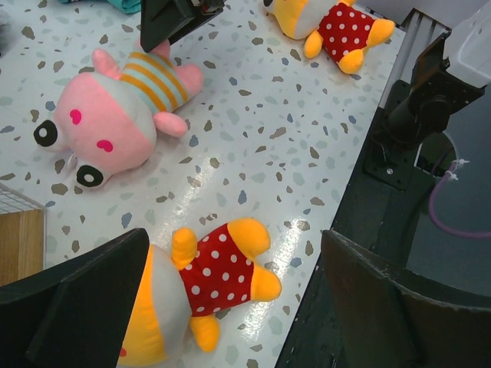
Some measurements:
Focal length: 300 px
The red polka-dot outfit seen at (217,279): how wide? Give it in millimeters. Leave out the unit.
69
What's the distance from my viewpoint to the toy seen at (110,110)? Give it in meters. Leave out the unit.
0.311
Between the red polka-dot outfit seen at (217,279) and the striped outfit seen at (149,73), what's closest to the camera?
red polka-dot outfit
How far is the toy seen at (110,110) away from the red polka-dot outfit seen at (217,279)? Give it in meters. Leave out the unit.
0.206
